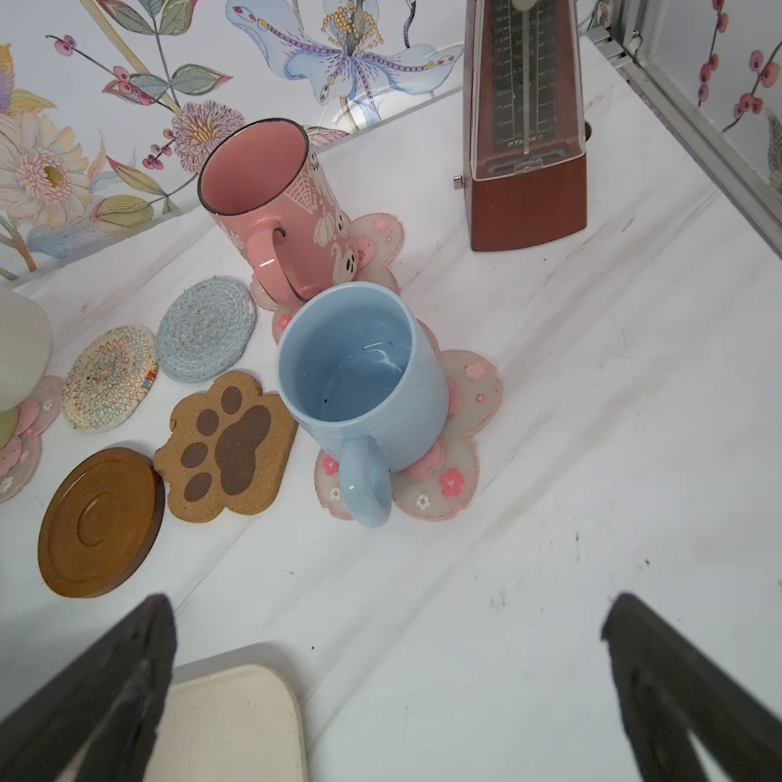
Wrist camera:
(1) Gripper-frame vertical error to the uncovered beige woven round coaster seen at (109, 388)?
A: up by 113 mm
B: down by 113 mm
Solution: B
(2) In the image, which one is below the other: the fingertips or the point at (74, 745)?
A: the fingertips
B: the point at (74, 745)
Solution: B
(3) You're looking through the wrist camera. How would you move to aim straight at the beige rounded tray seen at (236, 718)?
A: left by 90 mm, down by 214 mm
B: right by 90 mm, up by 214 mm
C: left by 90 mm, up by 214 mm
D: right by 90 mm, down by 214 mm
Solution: A
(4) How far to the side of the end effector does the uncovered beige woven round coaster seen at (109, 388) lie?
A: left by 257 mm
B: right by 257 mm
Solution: A
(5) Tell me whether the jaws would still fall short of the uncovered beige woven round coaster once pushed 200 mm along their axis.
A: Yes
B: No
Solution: A
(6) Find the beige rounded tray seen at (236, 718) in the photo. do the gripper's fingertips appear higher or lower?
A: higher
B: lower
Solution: A
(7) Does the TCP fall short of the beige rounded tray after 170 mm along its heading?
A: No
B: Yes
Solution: A
